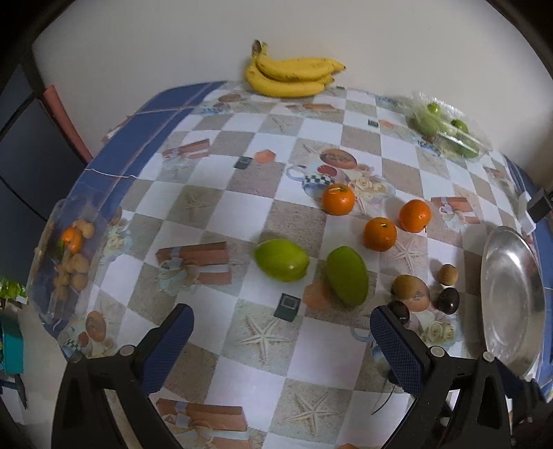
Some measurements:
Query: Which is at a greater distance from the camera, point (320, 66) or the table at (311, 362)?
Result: Point (320, 66)
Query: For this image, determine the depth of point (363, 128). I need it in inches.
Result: 12.1 inches
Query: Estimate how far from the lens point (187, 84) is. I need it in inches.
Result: 18.1 inches
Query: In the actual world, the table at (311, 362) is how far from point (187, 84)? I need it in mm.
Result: 720 millimetres
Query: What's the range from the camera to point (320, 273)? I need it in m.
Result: 0.209 metres
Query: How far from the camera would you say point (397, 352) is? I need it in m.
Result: 0.073 metres
